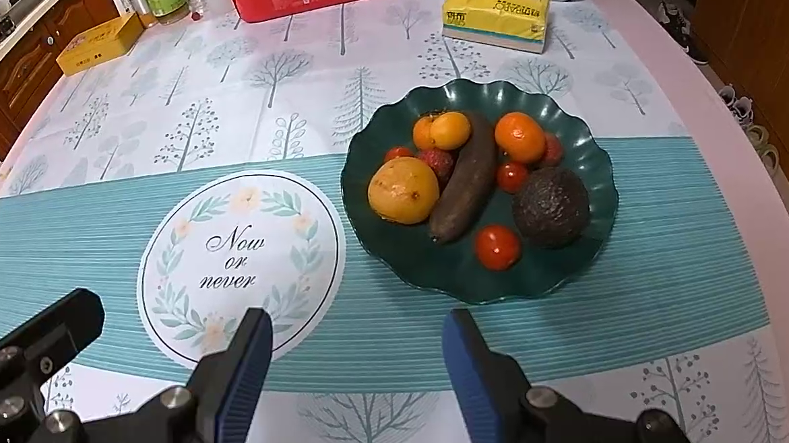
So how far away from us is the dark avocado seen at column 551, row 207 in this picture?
0.269 m
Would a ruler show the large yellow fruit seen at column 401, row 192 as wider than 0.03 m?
Yes
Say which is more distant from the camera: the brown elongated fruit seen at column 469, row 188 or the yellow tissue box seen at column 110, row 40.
The yellow tissue box
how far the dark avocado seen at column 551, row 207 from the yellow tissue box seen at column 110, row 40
0.771 m
